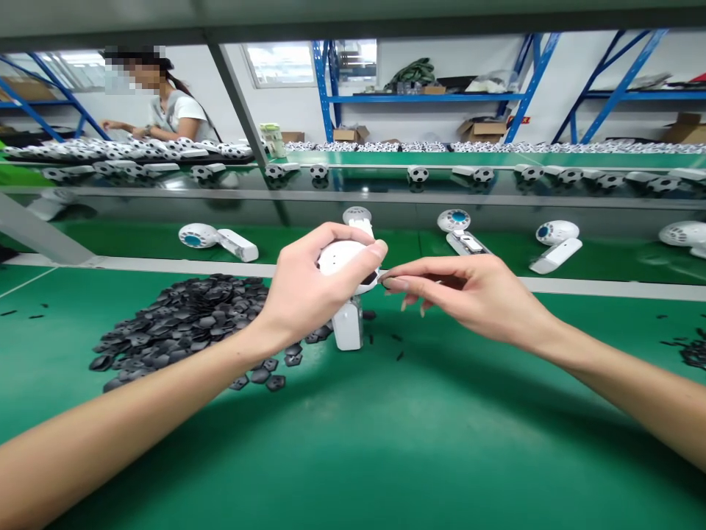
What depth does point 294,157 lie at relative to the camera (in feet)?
13.28

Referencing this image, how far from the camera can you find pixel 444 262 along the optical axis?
17.3 centimetres

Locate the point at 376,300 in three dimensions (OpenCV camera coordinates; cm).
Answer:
(3.5, 6.9, 33.2)

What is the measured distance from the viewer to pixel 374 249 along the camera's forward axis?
0.17m

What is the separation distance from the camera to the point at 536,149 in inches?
74.62

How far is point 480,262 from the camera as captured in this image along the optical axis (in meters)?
0.16

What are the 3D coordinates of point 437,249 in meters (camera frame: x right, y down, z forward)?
(0.197, -0.048, 0.516)

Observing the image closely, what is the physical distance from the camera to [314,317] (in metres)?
0.16

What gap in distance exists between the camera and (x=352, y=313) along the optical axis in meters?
0.22

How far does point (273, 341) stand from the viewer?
0.17 metres

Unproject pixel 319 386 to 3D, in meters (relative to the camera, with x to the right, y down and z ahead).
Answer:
(-0.035, 0.172, 0.253)

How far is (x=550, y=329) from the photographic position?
144mm
